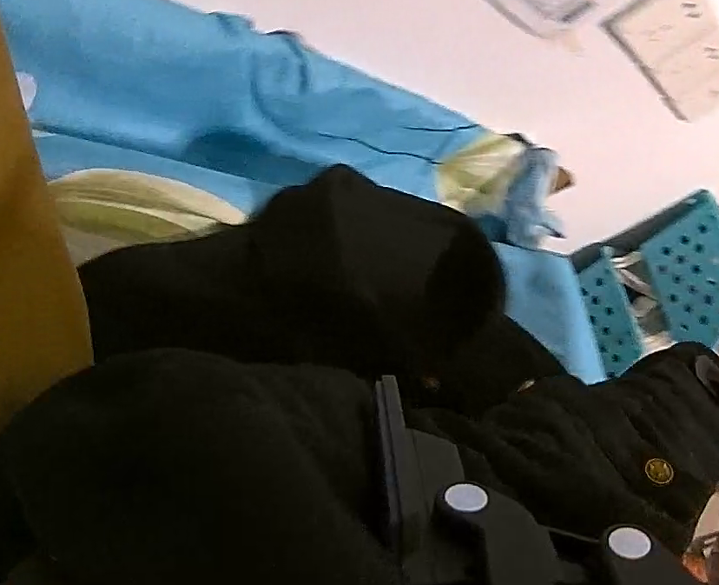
1. Depth order question: does the spot at pixel <488, 556> come after the spot at pixel <562, 57> going away from the camera? Answer yes or no.
No.
2. the depth at the spot at pixel <54, 99>, in mm? Roughly is fine. Leave out the unit.
289
3. Farther one, the spot at pixel <666, 243> or the spot at pixel <62, 9>?
spot at pixel <666, 243>
4. What's the distance to the spot at pixel <660, 193> from the camera position, in mm? Roughly is fine. Leave out the unit.
720
